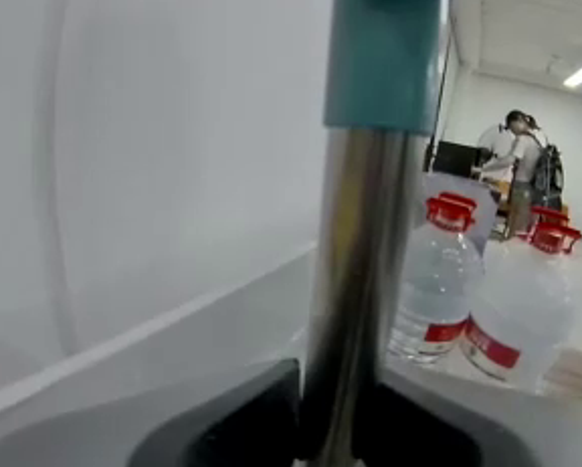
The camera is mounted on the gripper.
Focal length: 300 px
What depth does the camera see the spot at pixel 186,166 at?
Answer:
That's 0.426m.
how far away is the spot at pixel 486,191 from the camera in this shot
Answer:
Maybe 1.334m.
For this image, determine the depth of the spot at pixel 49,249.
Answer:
0.293m from the camera.
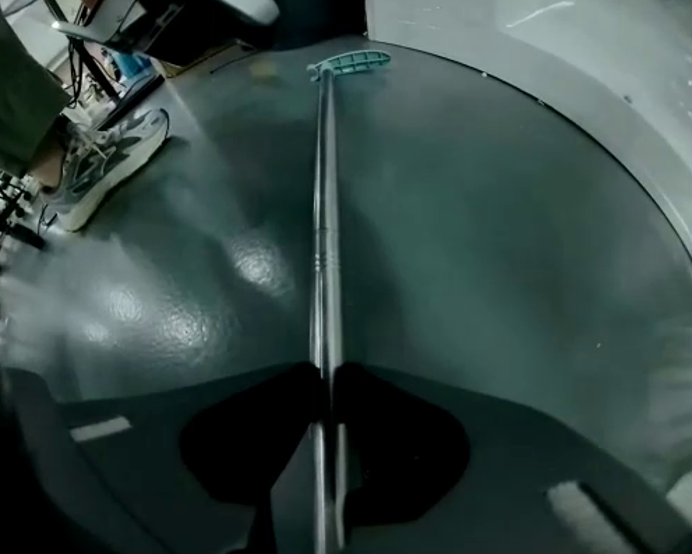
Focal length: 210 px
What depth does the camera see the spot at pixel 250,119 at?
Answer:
That's 0.230m.
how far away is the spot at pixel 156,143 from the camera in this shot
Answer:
Maybe 0.224m.
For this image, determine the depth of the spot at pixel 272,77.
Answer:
0.279m from the camera.
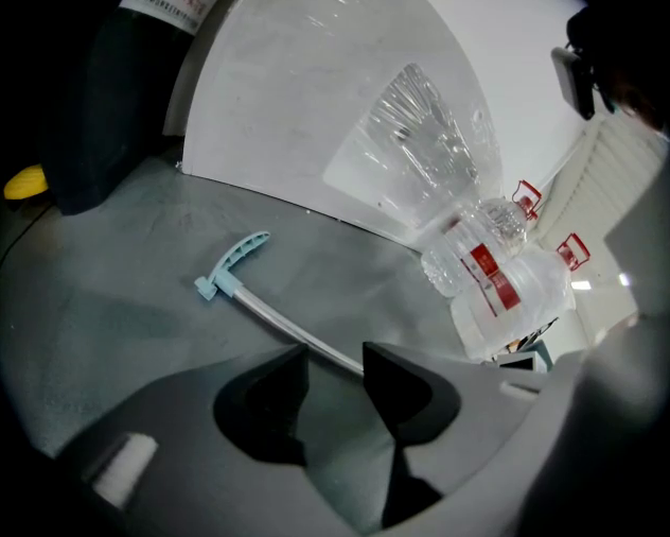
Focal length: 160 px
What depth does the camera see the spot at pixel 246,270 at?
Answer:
That's 0.221m.
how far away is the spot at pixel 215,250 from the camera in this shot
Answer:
Maybe 0.208m.
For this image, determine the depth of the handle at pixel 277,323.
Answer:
0.190m from the camera.
